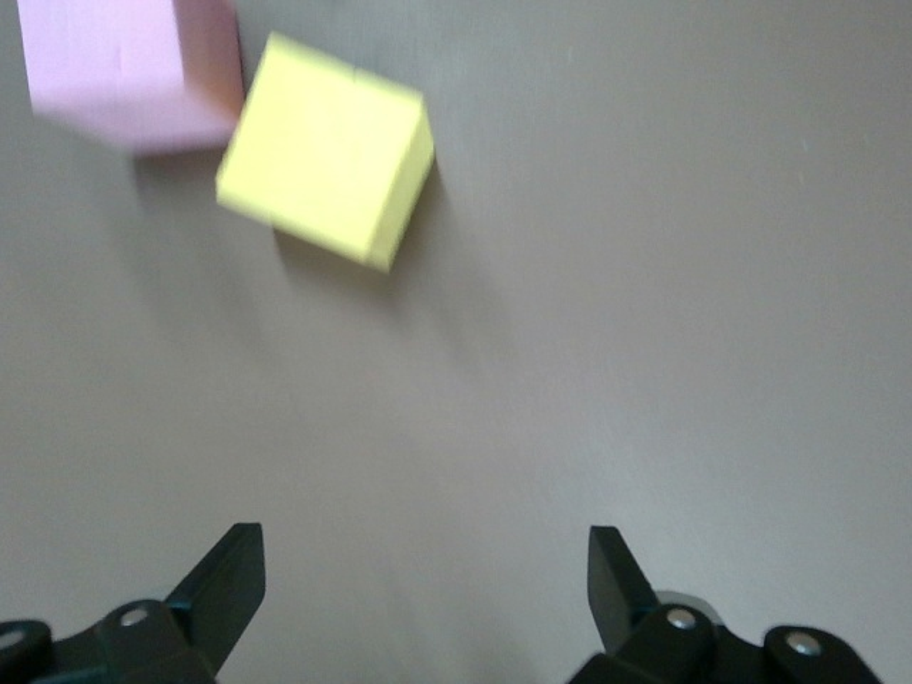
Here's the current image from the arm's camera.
[request] If the pink block at (140, 74) slid into the yellow block at (331, 150), which way would the yellow block at (331, 150) get knocked from the camera's view, left or right?
[reply] right
[request] If things can only be pushed rightward in the camera's view, which of the yellow block at (331, 150) or the pink block at (140, 74) should be pushed to widen the gap between them?
[reply] the yellow block
